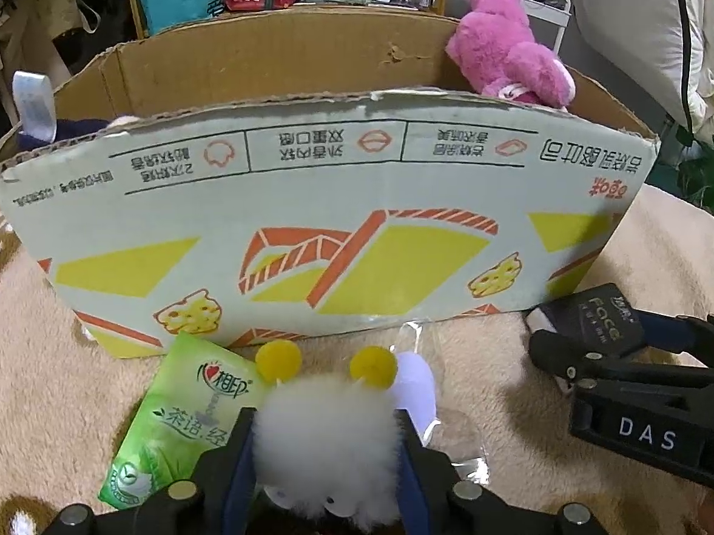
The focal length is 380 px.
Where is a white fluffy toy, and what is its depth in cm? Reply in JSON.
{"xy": [324, 432], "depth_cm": 10.0}
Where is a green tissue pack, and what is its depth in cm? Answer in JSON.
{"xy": [203, 383], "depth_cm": 12.5}
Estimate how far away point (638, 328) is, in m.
0.150
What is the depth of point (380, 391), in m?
0.111
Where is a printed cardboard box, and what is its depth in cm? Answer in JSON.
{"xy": [324, 206], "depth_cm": 10.4}
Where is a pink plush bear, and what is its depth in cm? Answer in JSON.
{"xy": [497, 53], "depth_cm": 12.8}
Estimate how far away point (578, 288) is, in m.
0.188
